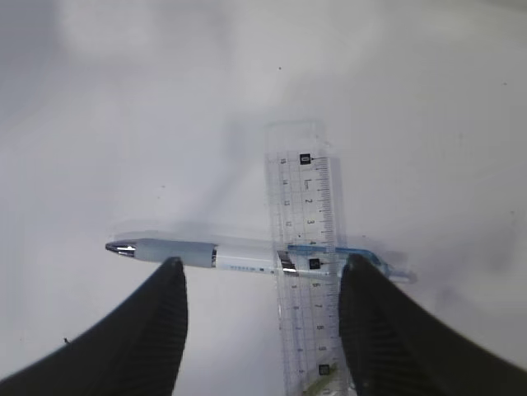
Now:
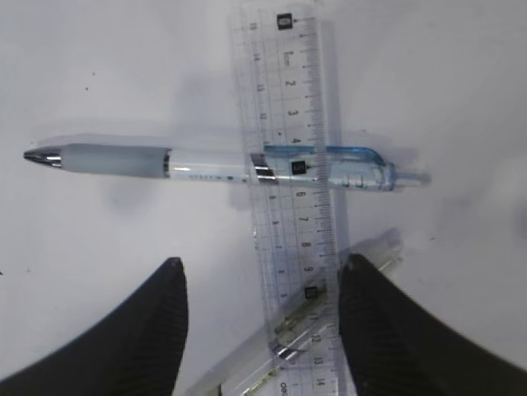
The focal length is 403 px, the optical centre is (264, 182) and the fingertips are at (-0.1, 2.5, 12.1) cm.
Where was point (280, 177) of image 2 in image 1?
[300, 271]
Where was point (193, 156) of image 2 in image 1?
[233, 251]
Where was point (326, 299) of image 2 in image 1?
[337, 376]
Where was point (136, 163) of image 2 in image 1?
[190, 255]
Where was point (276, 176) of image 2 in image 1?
[297, 269]
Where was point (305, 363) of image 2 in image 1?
out of view
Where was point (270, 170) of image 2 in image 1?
[292, 264]
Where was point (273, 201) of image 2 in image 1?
[295, 290]
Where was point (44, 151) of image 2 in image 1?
[121, 243]
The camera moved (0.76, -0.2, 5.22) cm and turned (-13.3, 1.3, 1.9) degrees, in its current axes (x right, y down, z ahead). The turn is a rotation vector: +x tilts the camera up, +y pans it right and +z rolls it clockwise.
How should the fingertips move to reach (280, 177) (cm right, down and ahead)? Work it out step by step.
Same point in image 1: (300, 271)
Lens distortion: small
Corrected for the turn = (300, 271) rotated by (13.3, -1.3, -1.9) degrees = (291, 175)
Parallax in x = 291 - 280 = 11 px
Pixels from centre = 291 - 264 = 27 px
Depth = (focal length * move right - pixels from centre * move ahead) / parallax = (403 * 0.76 - 27 * 5.22) / 11 = (306.28 - 140.94) / 11 = 165.34 / 11 = 15.0 cm
Right of the camera = (x - centre x) * depth / focal length = (280 - 264) * 15.0 / 403 = 0.6 cm
Down from the camera = (y - centre y) * depth / focal length = (177 - 182) * 15.0 / 403 = -0.2 cm
Offset = (right, down, depth) - fingertips = (0.6, -0.2, 15.0) - (-0.1, 2.5, 12.1) = (0.7, -2.7, 2.9) cm
Would closing now pinch that exact spot? no
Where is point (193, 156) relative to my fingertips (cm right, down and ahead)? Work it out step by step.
Same point in image 1: (233, 251)
Lens distortion: small
Corrected for the turn = (233, 251) rotated by (13.3, -1.3, -1.9) degrees = (225, 158)
Parallax in x = 225 - 193 = 32 px
Pixels from centre = 225 - 264 = -39 px
Depth = (focal length * move right - pixels from centre * move ahead) / parallax = (403 * 0.76 - (-39) * 5.22) / 32 = (306.28 - (-203.58)) / 32 = 509.86 / 32 = 15.9 cm
Right of the camera = (x - centre x) * depth / focal length = (193 - 264) * 15.9 / 403 = -2.8 cm
Down from the camera = (y - centre y) * depth / focal length = (156 - 182) * 15.9 / 403 = -1.0 cm
Offset = (right, down, depth) - fingertips = (-2.8, -1.0, 15.9) - (-0.1, 2.5, 12.1) = (-2.7, -3.5, 3.8) cm
Would closing now pinch that exact spot? no
